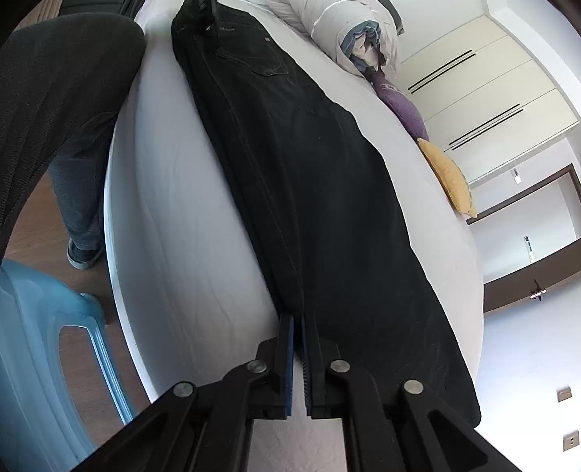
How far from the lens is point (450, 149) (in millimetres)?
1977

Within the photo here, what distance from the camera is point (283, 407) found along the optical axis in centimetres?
6.2

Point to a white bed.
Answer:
(184, 236)

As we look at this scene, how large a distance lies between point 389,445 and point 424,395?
26 millimetres

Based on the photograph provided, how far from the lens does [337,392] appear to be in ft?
0.214

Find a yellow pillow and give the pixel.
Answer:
(448, 178)

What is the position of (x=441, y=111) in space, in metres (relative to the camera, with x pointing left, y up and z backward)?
(-1.531, 1.325, -1.891)

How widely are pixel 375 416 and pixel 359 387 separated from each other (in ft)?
0.045

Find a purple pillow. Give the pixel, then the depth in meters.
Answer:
(399,107), 0.839 meters

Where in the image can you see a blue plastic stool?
(31, 357)

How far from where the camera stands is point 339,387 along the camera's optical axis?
68 mm

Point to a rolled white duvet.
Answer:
[344,28]

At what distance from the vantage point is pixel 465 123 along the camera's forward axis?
69.06 inches

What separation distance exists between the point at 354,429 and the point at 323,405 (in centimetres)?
1.6

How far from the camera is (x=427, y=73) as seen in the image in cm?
180.9

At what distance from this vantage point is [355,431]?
45 mm

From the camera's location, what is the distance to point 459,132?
6.039 feet

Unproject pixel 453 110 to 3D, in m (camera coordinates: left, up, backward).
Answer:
(-1.627, 1.317, -1.792)
